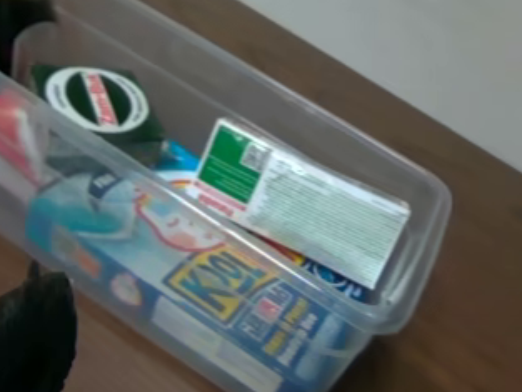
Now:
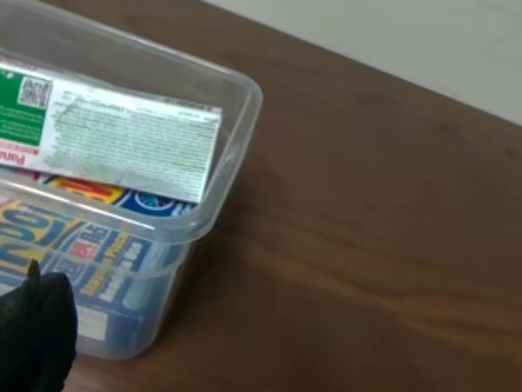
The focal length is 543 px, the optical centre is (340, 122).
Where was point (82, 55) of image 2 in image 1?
[295, 130]
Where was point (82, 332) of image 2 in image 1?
[254, 388]
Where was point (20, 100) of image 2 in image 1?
[242, 161]
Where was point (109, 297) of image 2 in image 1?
[285, 361]
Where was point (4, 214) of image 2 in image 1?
[208, 258]
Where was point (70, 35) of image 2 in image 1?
[290, 111]
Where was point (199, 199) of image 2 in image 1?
[373, 286]
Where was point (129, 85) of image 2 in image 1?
[328, 164]
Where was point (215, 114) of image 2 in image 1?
[404, 208]
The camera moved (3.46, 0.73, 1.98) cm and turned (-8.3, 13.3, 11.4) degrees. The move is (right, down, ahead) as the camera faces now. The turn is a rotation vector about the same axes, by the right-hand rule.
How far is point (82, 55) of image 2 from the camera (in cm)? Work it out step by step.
In image 1: (295, 130)
Lens distortion: small
With the camera's turn undone = (295, 130) rotated by (8.3, -13.3, -11.4) degrees = (158, 72)
Shift in x = 158 - 82 = 76 px
Pixels from centre = 158 - 340 = -182 px
Depth = (focal length × move right - pixels from centre × move ahead) / shift = (543 × 3.46 - (-182) × 1.98) / 76 = (1878.78 - (-360.36)) / 76 = 2239.14 / 76 = 29.5 cm
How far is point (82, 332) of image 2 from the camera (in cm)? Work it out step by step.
In image 1: (254, 388)
Lens distortion: small
With the camera's turn undone = (254, 388) rotated by (8.3, -13.3, -11.4) degrees = (176, 331)
Shift in x = 176 - 82 = 94 px
Pixels from centre = 176 - 340 = -164 px
Depth = (focal length × move right - pixels from centre × move ahead) / shift = (543 × 3.46 - (-164) × 1.98) / 94 = (1878.78 - (-324.72)) / 94 = 2203.5 / 94 = 23.4 cm
